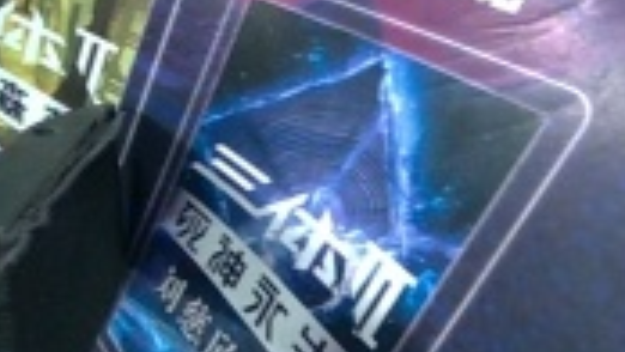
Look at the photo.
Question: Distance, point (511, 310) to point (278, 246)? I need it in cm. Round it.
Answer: About 3 cm, straight-line.

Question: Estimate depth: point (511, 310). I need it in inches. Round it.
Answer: Roughly 3 in from the viewpoint.

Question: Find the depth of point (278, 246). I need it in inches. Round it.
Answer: Approximately 4 in.

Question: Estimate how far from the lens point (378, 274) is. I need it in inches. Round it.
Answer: 3 in from the camera.

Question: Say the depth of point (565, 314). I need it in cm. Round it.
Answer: Around 7 cm.

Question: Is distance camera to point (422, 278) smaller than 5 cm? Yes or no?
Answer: no

